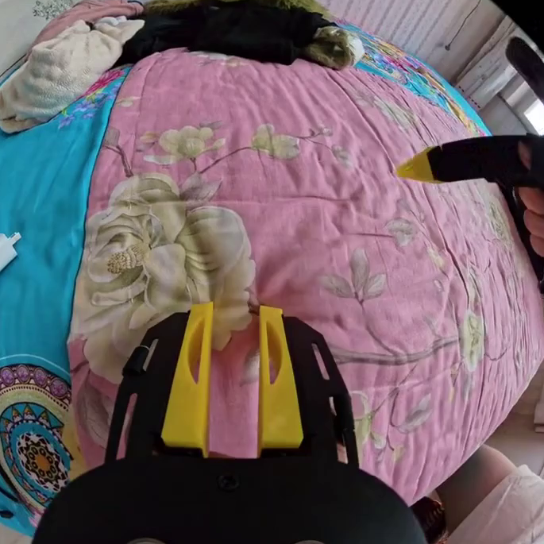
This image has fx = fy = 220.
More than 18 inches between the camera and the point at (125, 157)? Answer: No
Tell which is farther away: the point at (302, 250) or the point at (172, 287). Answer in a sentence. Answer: Of the point at (302, 250) and the point at (172, 287), the more distant from the viewpoint is the point at (302, 250).
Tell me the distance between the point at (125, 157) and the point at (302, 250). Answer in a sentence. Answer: In the real scene, the point at (125, 157) and the point at (302, 250) are separated by 8.0 inches, point to point.
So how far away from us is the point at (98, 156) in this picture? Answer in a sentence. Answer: Looking through the camera, the point at (98, 156) is about 7.1 inches away.
